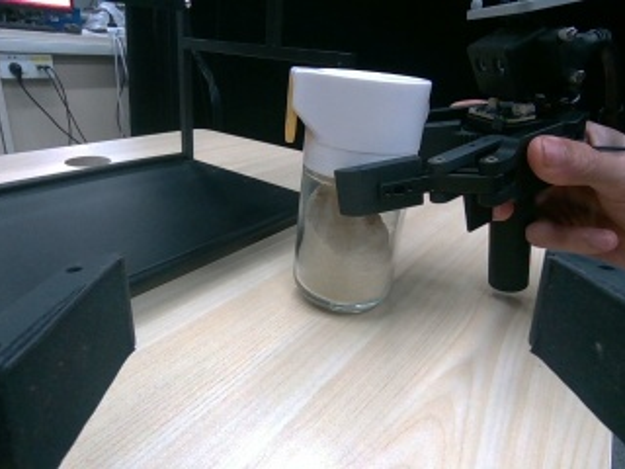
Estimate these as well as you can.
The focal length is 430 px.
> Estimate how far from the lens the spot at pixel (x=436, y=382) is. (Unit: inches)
8.3 in
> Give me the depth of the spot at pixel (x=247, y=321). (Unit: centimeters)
23.9 cm
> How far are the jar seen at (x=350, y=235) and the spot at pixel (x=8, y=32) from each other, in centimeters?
171.5 cm
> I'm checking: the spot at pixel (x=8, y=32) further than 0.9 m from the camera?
yes
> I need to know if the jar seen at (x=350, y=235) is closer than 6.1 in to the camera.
no
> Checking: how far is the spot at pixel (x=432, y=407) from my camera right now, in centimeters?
19.4 cm
